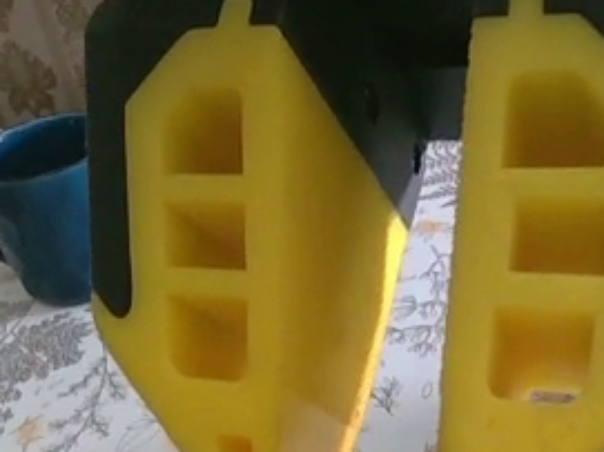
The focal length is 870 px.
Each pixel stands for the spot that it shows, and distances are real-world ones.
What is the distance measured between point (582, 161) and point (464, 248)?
0.02m

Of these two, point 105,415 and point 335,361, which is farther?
point 105,415

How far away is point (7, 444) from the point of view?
42.3 centimetres

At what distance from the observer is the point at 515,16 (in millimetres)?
92

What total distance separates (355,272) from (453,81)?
40 mm

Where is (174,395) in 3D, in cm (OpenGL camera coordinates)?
(-1.5, -2.0, -10.3)

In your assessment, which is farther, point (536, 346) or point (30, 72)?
point (30, 72)

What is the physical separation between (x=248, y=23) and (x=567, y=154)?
39 millimetres

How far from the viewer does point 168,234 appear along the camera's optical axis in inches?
4.15

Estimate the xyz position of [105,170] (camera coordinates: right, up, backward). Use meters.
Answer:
(-0.023, 0.006, -0.109)

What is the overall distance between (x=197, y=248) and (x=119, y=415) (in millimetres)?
339

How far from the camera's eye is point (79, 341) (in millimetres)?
488

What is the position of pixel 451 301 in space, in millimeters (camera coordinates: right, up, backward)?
(16, -8, -92)

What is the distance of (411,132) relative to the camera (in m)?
0.15

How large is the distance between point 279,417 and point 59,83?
2.542 feet

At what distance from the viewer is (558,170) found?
88 millimetres

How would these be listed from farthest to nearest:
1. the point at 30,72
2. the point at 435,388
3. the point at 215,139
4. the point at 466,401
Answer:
1. the point at 30,72
2. the point at 435,388
3. the point at 215,139
4. the point at 466,401

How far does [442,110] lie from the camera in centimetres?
14.9

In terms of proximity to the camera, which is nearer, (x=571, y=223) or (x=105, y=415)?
(x=571, y=223)

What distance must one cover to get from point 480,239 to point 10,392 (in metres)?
0.41

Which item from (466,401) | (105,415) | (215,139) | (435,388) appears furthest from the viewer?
(105,415)

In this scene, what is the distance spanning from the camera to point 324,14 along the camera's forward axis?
4.50 inches

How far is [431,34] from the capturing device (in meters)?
0.13
